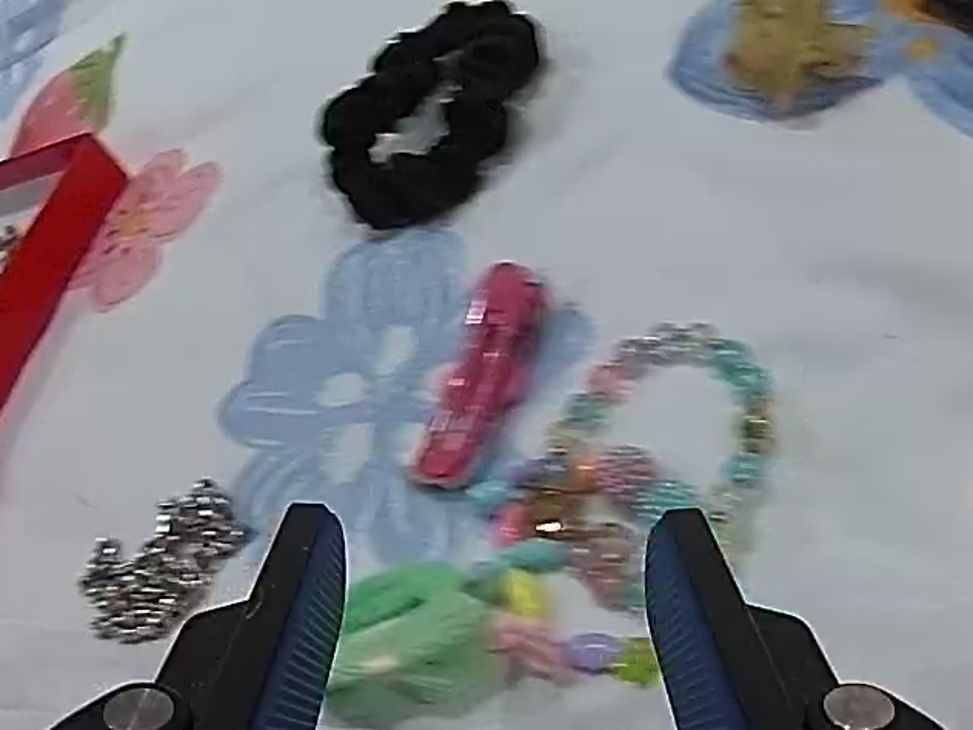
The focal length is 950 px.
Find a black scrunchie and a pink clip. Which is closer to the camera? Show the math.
Black scrunchie: pixel (478, 51), depth ≈ 29.0 cm
Pink clip: pixel (504, 322), depth ≈ 23.9 cm
Depths: 23.9 < 29.0
Closer: pink clip
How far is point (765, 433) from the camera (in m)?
0.198
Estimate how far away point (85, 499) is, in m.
0.275
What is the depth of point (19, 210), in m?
0.413
